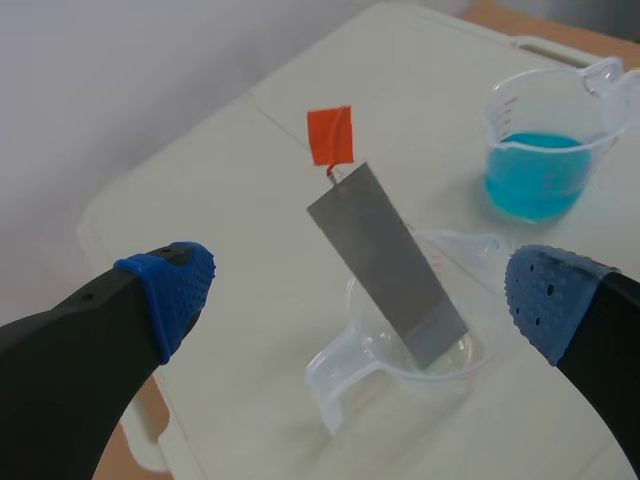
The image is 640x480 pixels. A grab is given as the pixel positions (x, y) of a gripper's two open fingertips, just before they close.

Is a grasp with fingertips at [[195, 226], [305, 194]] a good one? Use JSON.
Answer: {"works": false, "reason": "misses"}

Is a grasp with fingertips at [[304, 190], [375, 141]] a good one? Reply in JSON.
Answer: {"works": true}

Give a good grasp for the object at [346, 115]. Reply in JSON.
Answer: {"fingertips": [[284, 180], [395, 146]]}

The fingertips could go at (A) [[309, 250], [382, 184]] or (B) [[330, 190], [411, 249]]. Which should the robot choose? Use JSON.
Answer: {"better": "A", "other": "blocked"}

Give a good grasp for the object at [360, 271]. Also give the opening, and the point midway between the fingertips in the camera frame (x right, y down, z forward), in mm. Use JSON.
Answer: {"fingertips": [[297, 262], [404, 180]], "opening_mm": 83, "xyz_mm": [18, -16, 236]}

